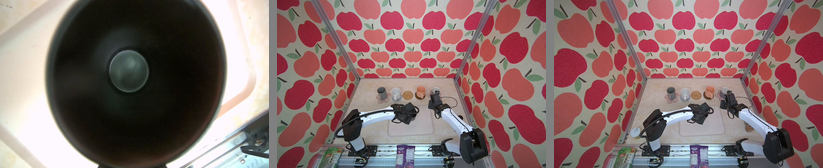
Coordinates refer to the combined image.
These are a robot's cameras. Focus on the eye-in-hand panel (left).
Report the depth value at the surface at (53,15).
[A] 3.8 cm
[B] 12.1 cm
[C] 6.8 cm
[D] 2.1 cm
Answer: [B]
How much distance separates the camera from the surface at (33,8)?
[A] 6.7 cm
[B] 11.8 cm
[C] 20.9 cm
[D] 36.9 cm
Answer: [B]
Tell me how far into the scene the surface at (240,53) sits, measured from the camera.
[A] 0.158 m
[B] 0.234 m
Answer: [A]
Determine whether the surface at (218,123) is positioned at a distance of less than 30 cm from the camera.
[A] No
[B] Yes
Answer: [B]
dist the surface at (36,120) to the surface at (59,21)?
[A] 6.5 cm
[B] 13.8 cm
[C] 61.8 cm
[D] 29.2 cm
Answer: [B]
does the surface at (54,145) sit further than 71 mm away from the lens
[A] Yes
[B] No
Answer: [A]
